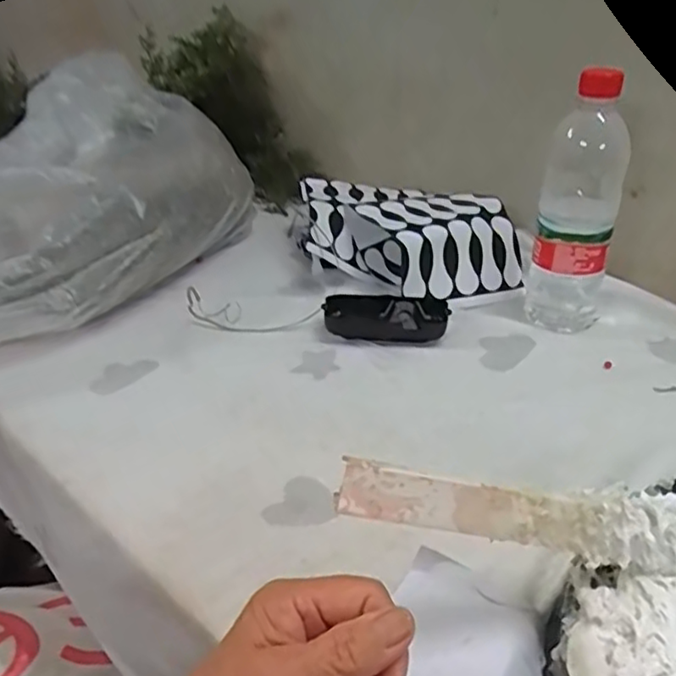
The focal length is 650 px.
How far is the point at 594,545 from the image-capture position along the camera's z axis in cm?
30.6

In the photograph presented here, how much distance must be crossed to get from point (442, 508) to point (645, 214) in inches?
18.12

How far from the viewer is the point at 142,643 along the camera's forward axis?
1.445 ft

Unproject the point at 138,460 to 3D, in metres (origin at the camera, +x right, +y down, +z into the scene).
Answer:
(-0.139, 0.085, 0.454)

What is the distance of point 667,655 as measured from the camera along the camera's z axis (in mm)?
282

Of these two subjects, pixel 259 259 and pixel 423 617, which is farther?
pixel 259 259

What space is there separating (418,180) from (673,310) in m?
0.358

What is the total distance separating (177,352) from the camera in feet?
1.847

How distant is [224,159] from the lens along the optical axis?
0.732 meters

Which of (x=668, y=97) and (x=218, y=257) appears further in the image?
(x=218, y=257)

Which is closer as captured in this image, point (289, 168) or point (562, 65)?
point (562, 65)

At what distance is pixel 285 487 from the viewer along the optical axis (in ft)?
1.408

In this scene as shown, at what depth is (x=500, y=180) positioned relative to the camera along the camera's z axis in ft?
2.429

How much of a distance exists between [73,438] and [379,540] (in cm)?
23.6

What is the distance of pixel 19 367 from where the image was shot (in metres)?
0.538

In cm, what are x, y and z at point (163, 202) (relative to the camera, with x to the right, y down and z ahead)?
(-16.6, -12.9, 62.1)

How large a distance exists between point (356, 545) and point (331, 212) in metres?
0.403

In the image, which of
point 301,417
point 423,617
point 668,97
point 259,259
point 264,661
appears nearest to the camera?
point 264,661

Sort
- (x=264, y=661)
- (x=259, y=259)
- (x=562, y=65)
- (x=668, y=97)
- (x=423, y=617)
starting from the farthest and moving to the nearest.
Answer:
(x=259, y=259) > (x=562, y=65) > (x=668, y=97) > (x=423, y=617) > (x=264, y=661)

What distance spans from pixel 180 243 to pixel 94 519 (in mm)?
306

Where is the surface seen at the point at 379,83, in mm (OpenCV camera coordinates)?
(55, -344, 877)

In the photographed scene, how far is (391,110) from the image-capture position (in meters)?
0.869

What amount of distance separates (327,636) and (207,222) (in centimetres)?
51.0
